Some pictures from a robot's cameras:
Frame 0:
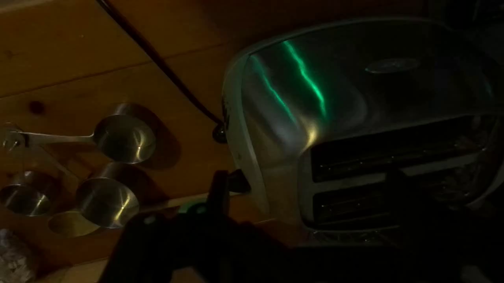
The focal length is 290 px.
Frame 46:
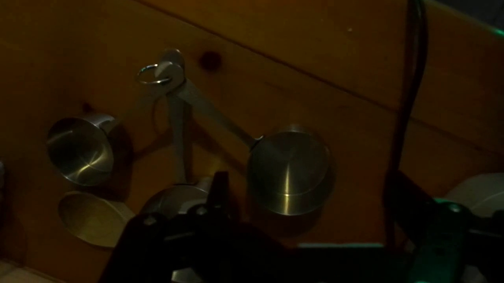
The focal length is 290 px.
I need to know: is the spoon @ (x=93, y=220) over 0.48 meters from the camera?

nope

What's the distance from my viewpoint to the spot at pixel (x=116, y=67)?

0.248 meters

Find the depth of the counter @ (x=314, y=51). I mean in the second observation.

0.229 meters

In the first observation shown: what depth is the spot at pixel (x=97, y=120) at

0.366 meters

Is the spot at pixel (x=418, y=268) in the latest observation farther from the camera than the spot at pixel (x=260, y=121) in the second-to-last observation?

nope

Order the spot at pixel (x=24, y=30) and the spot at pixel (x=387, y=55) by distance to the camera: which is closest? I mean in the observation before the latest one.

the spot at pixel (x=387, y=55)

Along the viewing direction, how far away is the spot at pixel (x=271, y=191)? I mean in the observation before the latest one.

0.233 meters

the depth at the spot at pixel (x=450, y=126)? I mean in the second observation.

0.234 meters

